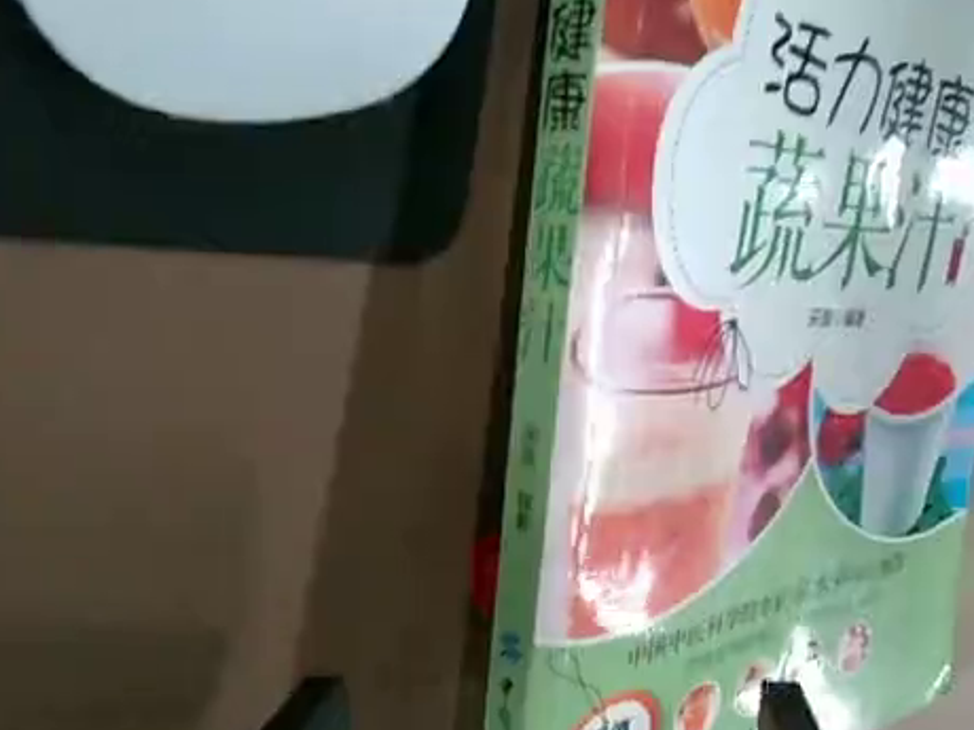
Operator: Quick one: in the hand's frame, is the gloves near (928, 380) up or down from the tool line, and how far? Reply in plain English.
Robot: I don't see the gloves anywhere in the frame.
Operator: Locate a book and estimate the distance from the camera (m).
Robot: (767, 362), 0.182 m
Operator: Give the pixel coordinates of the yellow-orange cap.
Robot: I can't tell, because I don't see any yellow-orange cap.
